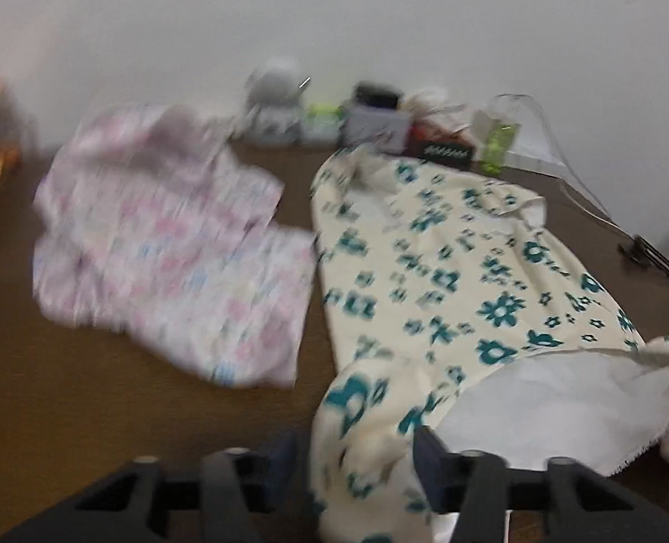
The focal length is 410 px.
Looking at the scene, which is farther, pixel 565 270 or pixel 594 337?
pixel 565 270

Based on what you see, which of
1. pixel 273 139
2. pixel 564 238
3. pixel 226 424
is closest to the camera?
pixel 226 424

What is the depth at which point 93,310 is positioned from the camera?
252mm

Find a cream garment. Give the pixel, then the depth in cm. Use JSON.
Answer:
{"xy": [466, 281], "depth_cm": 34.4}

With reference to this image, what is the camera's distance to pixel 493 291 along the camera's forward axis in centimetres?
33.7

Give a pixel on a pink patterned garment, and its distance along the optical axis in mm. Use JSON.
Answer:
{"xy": [162, 254], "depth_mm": 272}

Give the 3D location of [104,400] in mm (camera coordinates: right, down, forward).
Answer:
(-138, 71, 207)

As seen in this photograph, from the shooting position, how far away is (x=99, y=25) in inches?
18.25

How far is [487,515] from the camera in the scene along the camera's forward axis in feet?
0.206

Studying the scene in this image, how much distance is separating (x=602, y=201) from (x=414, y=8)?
2.032 feet

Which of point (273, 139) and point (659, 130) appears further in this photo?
point (659, 130)

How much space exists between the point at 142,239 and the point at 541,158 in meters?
0.687

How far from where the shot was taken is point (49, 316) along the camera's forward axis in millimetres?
254

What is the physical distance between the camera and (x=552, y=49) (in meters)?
0.598

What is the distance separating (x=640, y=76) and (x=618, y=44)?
106 mm

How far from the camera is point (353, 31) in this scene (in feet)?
1.836

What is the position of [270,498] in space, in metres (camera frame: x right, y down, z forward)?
(-0.017, 0.056, 0.090)

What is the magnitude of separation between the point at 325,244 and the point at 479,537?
309 millimetres

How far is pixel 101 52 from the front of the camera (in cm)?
49.0
